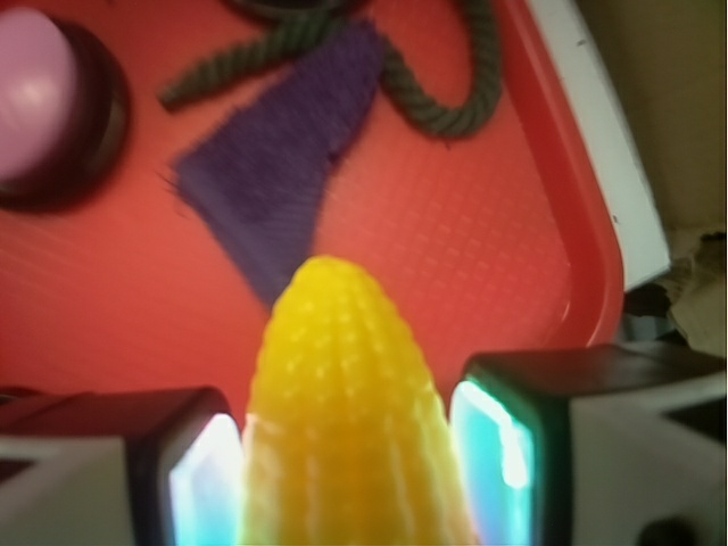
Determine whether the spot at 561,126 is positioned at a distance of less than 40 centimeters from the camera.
Yep.
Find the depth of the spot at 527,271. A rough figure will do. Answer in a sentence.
By my estimate, the spot at 527,271 is 18 centimeters from the camera.
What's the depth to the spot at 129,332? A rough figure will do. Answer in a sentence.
The distance between the lens and the spot at 129,332 is 17 centimeters.
